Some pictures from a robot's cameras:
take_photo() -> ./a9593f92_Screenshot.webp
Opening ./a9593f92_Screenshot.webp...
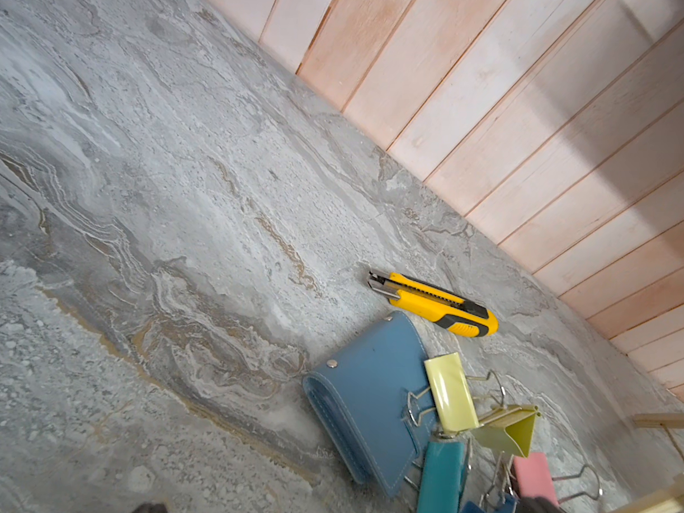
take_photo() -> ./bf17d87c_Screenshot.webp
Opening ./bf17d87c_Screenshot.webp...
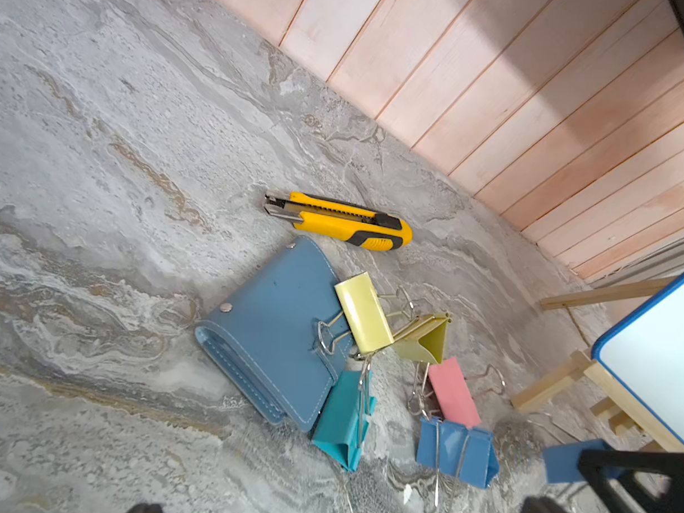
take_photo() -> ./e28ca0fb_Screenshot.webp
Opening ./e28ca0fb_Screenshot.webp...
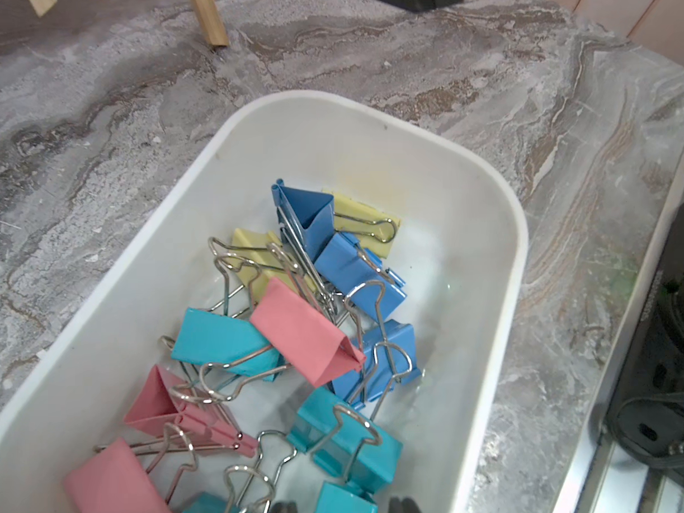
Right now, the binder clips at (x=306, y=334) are 3.2 inches from the gripper tips.
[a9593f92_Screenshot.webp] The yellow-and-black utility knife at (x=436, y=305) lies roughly 9.5 inches from the fingertips.
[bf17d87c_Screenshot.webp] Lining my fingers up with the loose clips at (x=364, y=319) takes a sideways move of 0.6 inches right.
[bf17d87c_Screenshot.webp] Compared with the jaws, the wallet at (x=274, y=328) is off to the left.
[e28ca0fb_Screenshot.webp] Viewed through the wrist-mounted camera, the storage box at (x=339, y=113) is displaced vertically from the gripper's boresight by 3.2 inches up.
